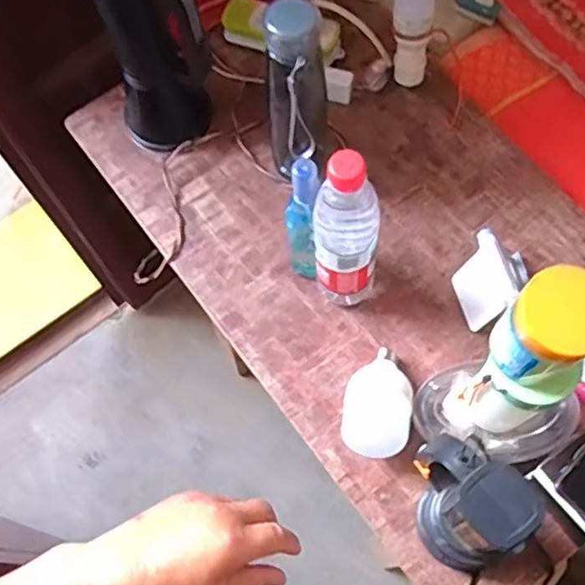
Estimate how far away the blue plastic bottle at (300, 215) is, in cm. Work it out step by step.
Edge pixels: (307, 151), (302, 277)
True size ≈ 13.1 cm
Apparent size = √((307 − 302)² + (277 − 151)²) = 126 px
Focal length ≈ 620 px
Distance from the camera = focal length × true size ÷ apparent size = 620 × 13.1 ÷ 126 = 64.5 cm
